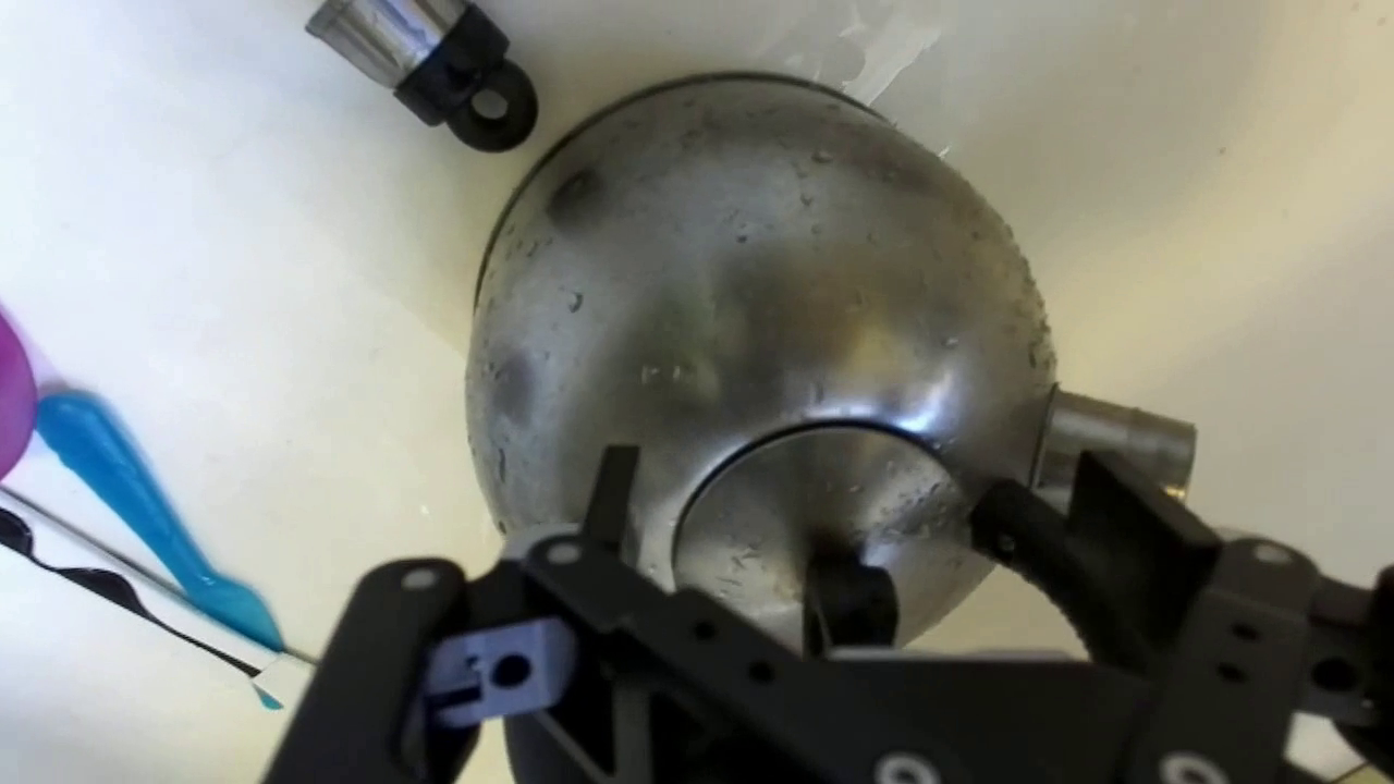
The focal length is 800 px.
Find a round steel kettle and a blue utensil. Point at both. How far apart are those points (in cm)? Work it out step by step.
Round steel kettle: pixel (762, 311), depth ≈ 17.4 cm
Blue utensil: pixel (80, 428), depth ≈ 28.5 cm
Gap in the image plane ≈ 23.7 cm
Depth gap = 28.5 - 17.4 = 11.1 cm
Distance = sqrt(gap in the image plane^2 + depth gap^2) = sqrt(23.7^2 + 11.1^2) = 26.2 cm
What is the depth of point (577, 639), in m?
0.109
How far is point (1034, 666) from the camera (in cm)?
9.5
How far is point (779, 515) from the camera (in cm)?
17.5
